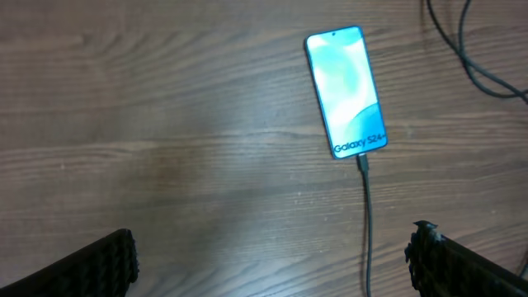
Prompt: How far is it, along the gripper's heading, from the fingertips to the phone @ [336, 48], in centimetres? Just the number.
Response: 28.2

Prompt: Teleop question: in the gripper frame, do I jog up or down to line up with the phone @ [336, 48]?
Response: up

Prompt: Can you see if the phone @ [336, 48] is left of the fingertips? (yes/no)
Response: no

